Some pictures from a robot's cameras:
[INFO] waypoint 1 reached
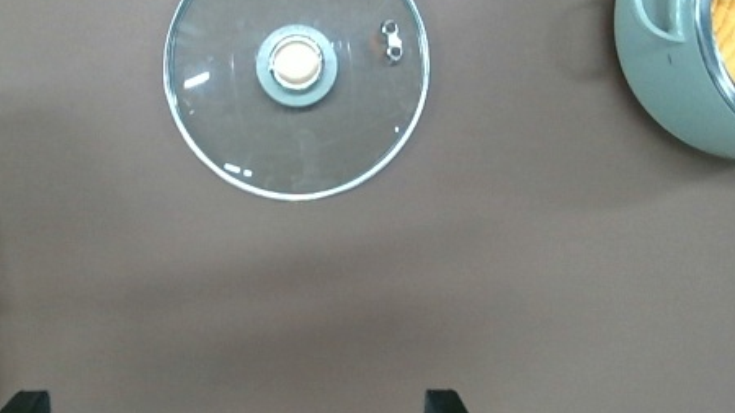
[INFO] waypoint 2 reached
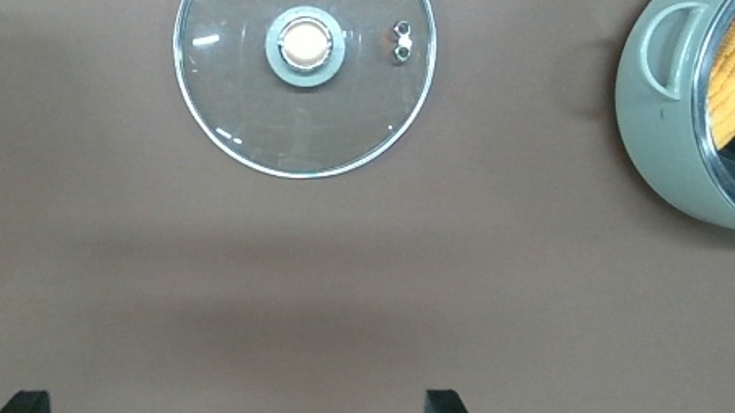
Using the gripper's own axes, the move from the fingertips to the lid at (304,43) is 31 mm to the right, 134 mm up and 403 mm forward.
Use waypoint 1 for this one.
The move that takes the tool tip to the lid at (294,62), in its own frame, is 23 mm to the right, 116 mm up and 392 mm forward.
